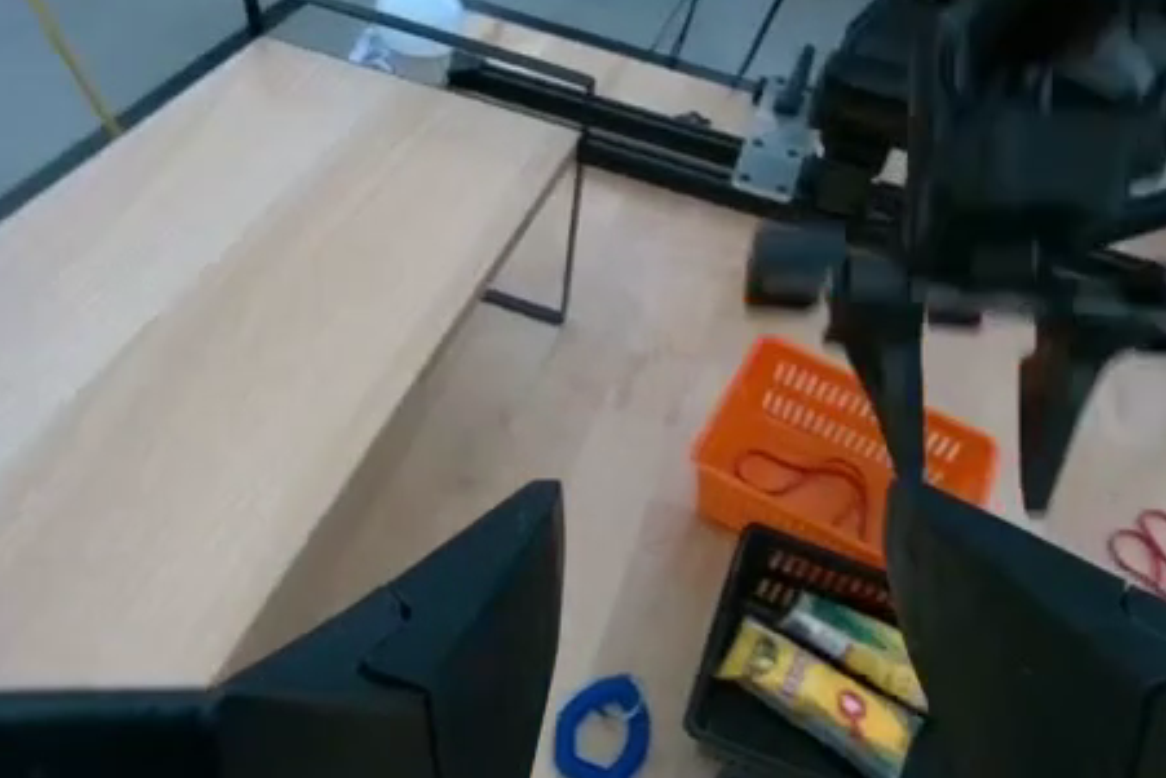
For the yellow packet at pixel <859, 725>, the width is 3.1 centimetres.
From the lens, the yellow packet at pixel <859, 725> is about 38.7 centimetres away.
